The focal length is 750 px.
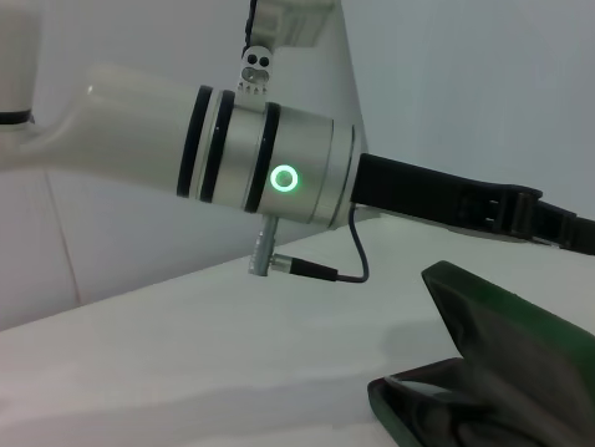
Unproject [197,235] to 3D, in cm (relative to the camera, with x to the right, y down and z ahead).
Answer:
(-10.6, 1.3, 80.6)

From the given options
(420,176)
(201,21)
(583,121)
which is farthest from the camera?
(201,21)

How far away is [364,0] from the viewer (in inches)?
32.26

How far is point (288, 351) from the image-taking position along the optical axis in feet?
1.815

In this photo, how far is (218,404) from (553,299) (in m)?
0.262

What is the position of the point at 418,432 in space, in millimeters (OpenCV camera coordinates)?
(61, 105, 381)

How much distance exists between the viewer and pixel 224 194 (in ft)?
1.138

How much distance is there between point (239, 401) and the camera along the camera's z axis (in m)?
0.489

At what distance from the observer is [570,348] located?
0.317 metres

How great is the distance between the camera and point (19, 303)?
2.377 feet

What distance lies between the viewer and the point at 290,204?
0.350m

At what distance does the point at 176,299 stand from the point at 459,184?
16.60 inches

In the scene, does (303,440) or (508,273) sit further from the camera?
(508,273)

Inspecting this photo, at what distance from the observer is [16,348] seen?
0.666 m

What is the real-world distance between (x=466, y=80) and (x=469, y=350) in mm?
367

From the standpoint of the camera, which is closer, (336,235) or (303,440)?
(303,440)

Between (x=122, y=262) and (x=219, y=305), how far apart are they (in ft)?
0.457

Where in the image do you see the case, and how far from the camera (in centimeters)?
(558,372), 32.9 centimeters
